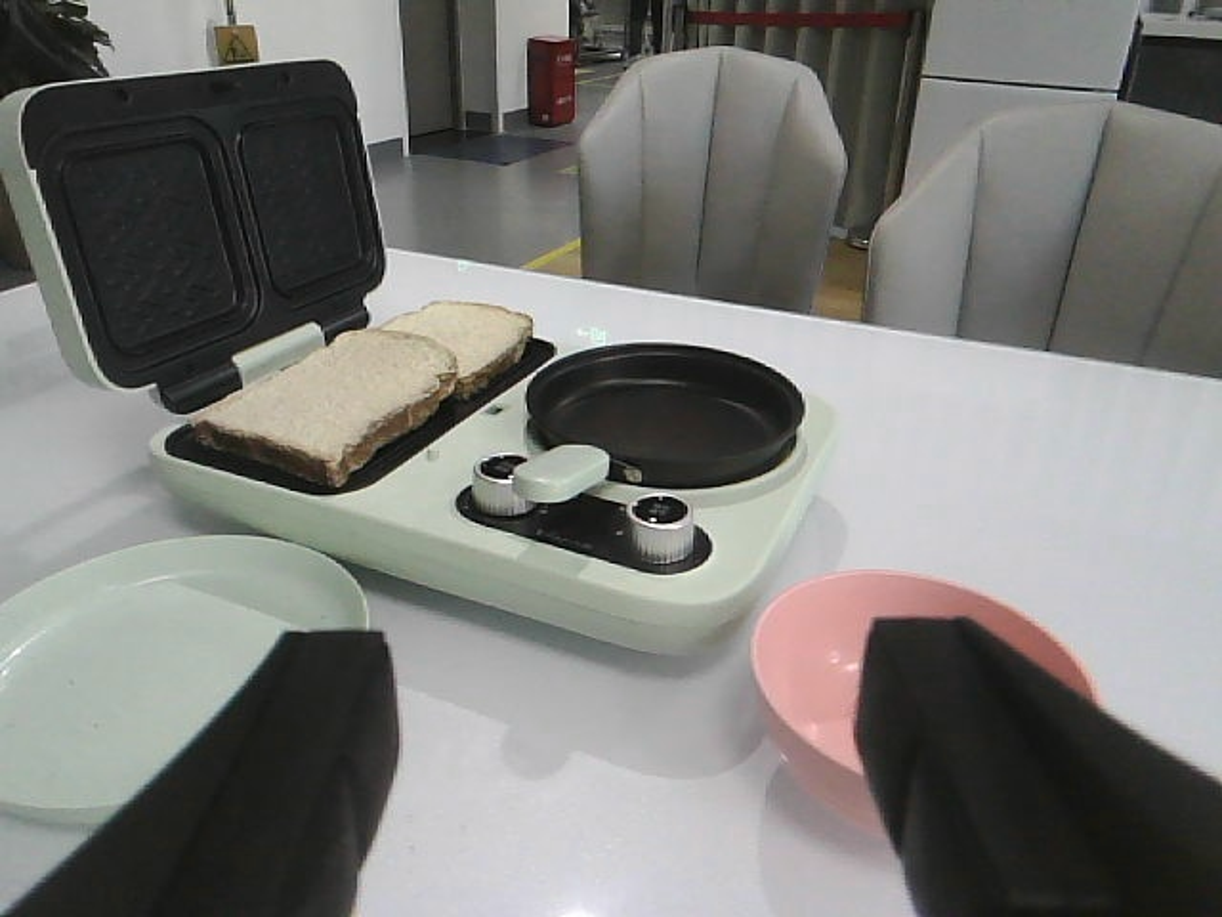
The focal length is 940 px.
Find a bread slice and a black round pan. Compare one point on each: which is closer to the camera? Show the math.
Bread slice: pixel (316, 419), depth ~ 51.6 cm
Black round pan: pixel (680, 415), depth ~ 58.6 cm
Comparison: 51.6 < 58.6
Closer: bread slice
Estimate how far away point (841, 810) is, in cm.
35.1
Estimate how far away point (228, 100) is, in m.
0.581
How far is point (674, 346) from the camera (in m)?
0.628
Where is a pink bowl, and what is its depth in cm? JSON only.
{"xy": [808, 648], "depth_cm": 41.6}
